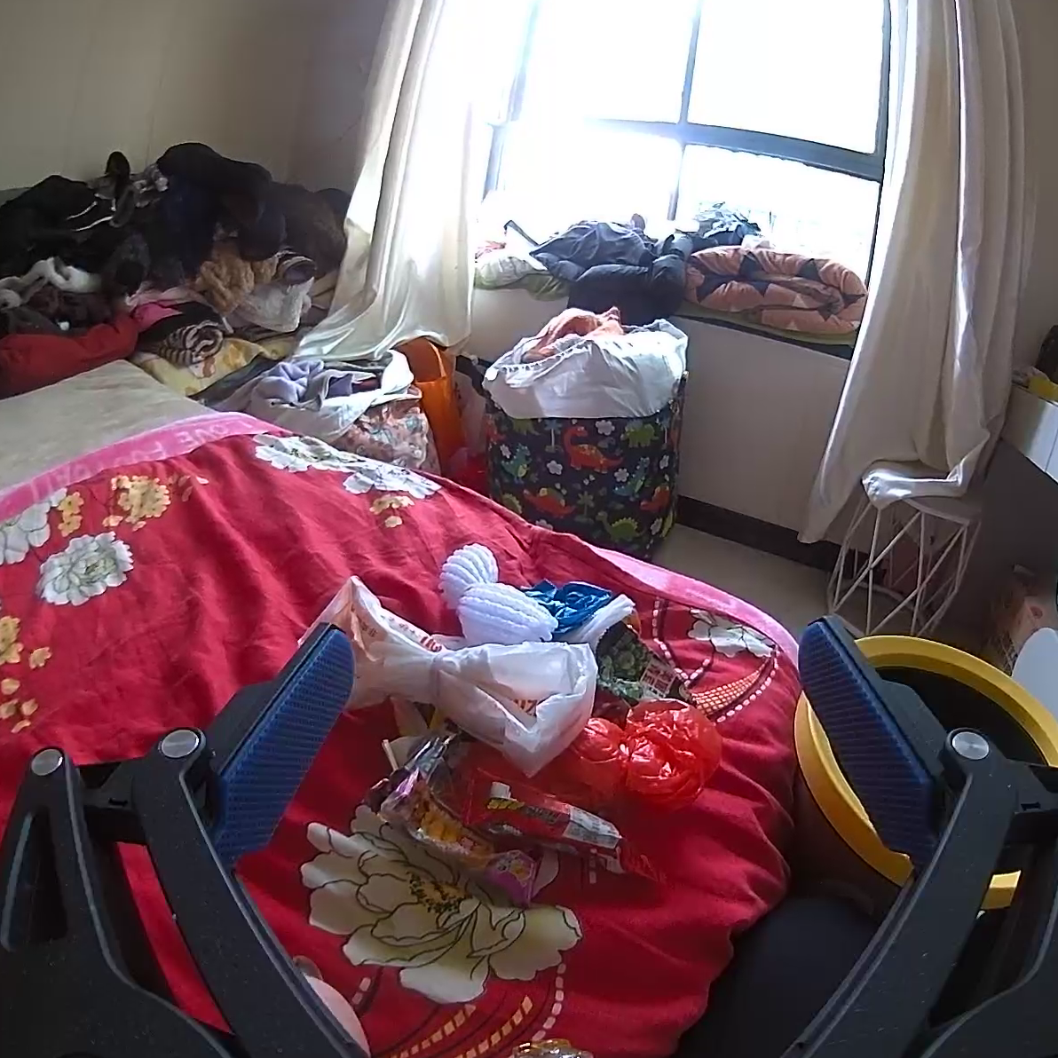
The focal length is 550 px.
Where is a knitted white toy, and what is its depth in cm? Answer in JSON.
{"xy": [493, 612], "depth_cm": 30.4}
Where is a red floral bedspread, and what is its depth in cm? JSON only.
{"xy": [193, 604], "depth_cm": 32.2}
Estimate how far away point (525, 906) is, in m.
0.190
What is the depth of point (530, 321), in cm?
176.3
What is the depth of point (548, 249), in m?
1.767
